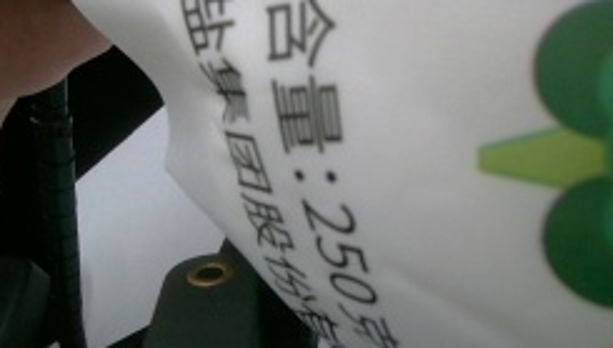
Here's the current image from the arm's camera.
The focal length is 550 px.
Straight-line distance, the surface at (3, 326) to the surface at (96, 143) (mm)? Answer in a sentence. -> The actual distance between the surface at (3, 326) and the surface at (96, 143) is close to 182 millimetres.
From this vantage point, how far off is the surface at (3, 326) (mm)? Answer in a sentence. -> The range from the camera to the surface at (3, 326) is 275 millimetres.
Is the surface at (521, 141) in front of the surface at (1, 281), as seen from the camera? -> Yes.
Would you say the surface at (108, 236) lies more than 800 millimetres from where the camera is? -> No.
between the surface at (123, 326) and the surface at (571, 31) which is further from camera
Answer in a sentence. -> Depth comparison of the surface at (123, 326) and the surface at (571, 31): the farther is the surface at (123, 326).
